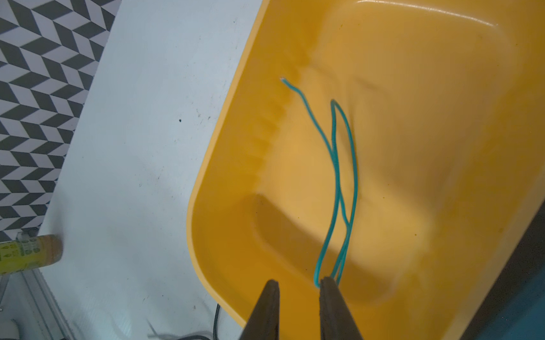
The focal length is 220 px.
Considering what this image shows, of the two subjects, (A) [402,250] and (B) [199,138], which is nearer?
(A) [402,250]

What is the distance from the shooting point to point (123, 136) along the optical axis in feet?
1.046

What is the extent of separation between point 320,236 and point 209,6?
0.263 metres

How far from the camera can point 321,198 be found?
0.572 ft

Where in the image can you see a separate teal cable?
(335, 153)

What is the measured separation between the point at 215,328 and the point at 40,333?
0.411 metres

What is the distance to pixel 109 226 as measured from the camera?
12.64 inches

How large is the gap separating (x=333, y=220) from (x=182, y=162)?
182 mm

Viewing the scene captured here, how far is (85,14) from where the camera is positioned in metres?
0.357

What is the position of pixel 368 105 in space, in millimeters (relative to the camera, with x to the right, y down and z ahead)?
(74, -47, 160)

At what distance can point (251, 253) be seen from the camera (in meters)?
0.182

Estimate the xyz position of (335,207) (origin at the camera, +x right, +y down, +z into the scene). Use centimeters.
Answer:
(5.0, 2.7, 16.3)

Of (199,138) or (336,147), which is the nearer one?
(336,147)

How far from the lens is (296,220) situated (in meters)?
0.184

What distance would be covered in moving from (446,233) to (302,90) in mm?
141

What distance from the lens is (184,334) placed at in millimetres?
240

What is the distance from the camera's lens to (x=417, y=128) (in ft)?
0.472
